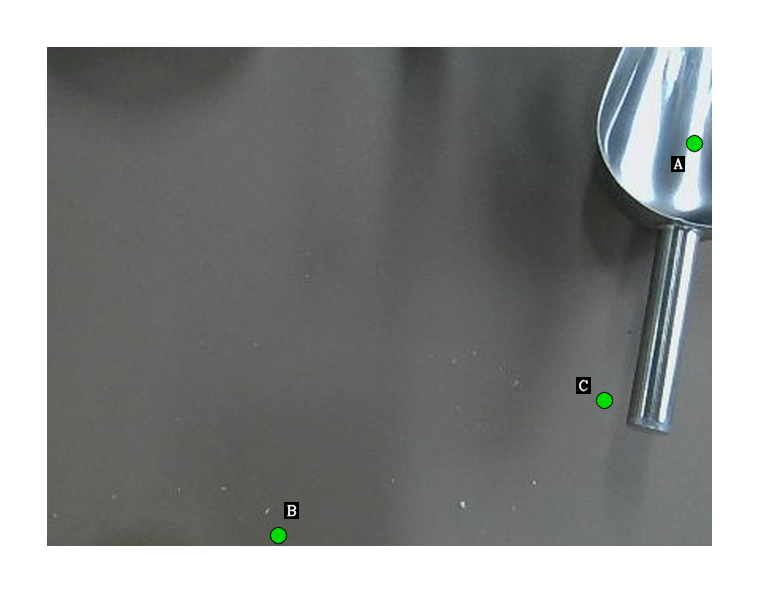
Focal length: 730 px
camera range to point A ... 35.2cm
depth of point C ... 36.4cm
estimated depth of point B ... 36.9cm
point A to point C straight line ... 13.5cm
